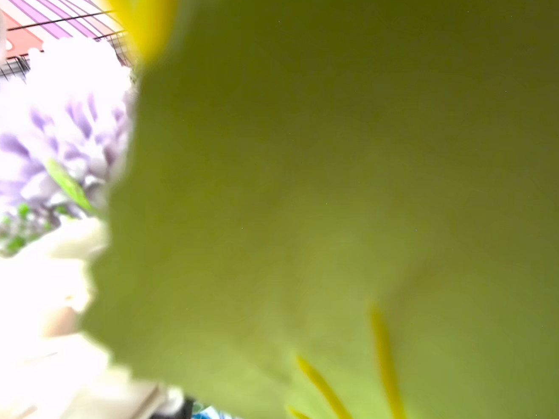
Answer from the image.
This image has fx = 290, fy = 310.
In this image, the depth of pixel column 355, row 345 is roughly 0.06 metres.
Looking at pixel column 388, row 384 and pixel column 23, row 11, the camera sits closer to pixel column 388, row 384.
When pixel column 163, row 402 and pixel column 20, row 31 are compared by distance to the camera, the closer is pixel column 163, row 402.
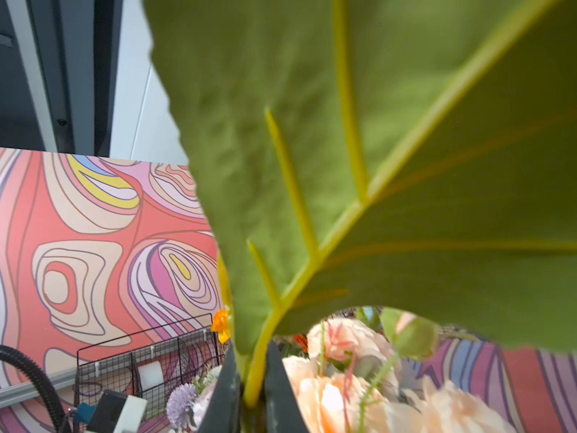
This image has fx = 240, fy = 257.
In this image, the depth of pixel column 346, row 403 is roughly 0.16 metres.
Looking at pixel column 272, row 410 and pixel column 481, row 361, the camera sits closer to pixel column 272, row 410.
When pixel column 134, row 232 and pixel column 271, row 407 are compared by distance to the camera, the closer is pixel column 271, row 407.
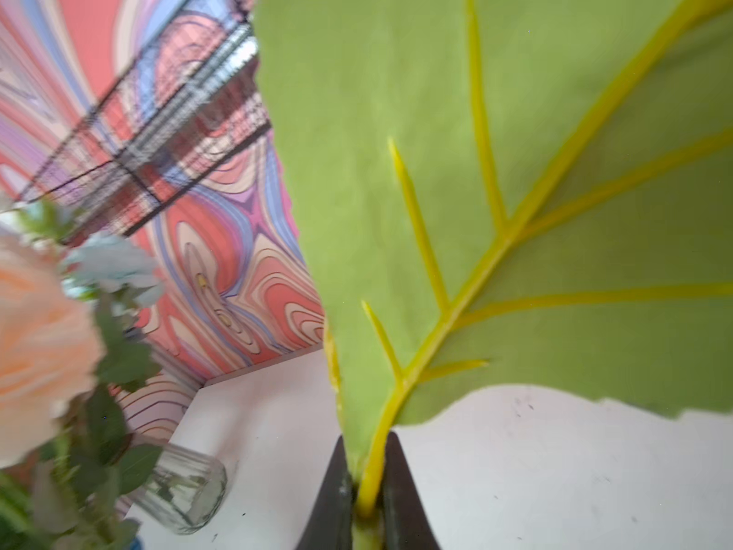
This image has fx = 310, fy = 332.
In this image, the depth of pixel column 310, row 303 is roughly 0.64 metres.
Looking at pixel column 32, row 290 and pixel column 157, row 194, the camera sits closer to pixel column 32, row 290.
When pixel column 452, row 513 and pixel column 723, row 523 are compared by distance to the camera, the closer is pixel column 723, row 523.
